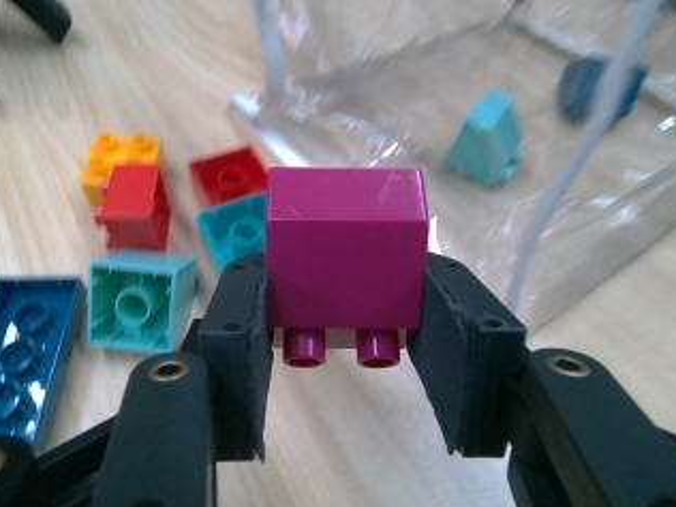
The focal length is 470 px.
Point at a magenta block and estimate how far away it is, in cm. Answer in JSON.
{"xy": [345, 214], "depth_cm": 9.3}
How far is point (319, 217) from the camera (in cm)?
9.2
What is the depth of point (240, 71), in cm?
29.9
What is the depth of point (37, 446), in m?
0.146
